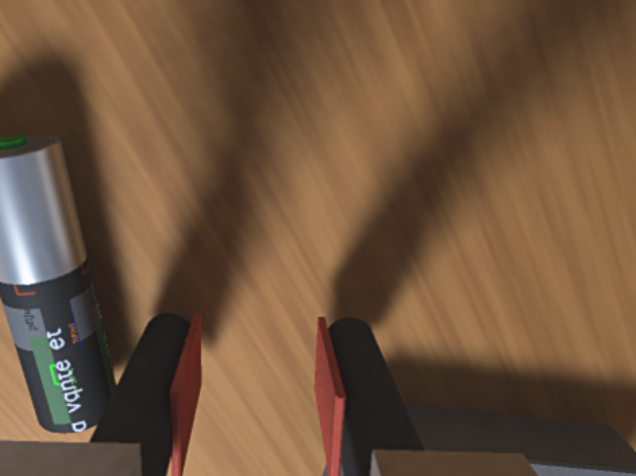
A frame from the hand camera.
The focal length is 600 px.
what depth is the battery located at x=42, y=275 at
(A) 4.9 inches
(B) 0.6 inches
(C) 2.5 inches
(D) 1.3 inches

(A)

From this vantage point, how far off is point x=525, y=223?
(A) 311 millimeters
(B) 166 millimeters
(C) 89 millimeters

(B)

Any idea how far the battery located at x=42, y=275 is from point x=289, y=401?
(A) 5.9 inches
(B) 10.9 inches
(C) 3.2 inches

(C)

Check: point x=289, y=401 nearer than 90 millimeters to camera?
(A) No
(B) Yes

(A)

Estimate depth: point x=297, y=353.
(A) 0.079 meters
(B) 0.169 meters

(B)

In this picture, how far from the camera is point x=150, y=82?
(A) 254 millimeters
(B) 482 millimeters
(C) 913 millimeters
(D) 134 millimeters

(D)

